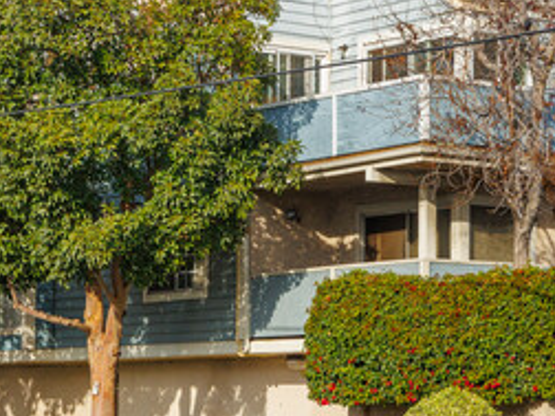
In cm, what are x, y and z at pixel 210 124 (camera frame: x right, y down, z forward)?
(-102, -128, 2584)

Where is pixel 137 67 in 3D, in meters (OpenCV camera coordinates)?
(-2.19, -2.22, 26.77)

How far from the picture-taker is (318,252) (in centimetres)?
2992

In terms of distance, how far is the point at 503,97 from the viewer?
24.4m

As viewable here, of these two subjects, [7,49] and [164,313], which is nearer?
[7,49]

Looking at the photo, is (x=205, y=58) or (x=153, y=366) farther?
(x=153, y=366)

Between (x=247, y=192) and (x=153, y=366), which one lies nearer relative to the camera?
(x=247, y=192)

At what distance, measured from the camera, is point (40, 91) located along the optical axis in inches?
1042

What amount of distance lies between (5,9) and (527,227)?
876 cm

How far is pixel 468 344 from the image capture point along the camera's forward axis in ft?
77.8

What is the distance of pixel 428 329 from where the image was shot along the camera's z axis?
24.2 metres

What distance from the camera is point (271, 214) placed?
97.7 ft

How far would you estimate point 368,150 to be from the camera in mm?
25911

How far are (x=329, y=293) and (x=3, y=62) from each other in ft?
20.2

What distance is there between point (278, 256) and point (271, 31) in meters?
3.96

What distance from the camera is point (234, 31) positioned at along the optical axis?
27.3 meters

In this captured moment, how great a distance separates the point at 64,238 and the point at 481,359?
6.86 m

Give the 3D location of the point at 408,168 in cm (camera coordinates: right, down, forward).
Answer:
(204, -62, 2605)

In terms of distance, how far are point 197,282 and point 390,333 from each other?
21.1ft

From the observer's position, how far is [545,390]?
74.7 ft

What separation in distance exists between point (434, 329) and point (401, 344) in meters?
0.65
